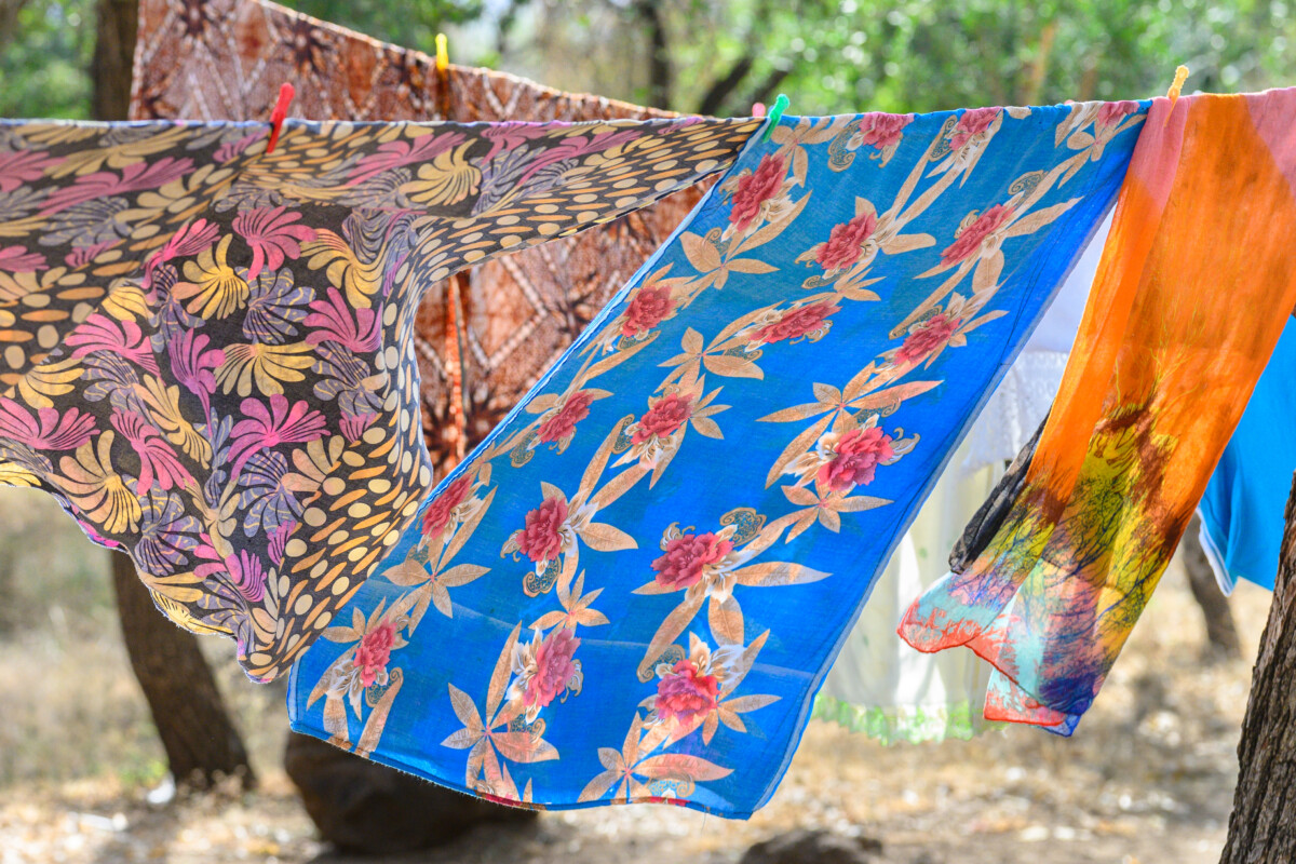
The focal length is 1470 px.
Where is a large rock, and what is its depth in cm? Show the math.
Pixel: (380, 802)
Edges: (289, 777), (530, 820)
Size in the image = √((530 - 289)² + (820 - 777)²) = 245 px
Physical size ≈ 55.0 cm
Distance from the camera = focal length · physical size / size in the image = 1470 · 55.0 / 245 = 330.0 cm
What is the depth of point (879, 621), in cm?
239.6
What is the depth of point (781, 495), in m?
1.727
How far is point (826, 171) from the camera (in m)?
1.727
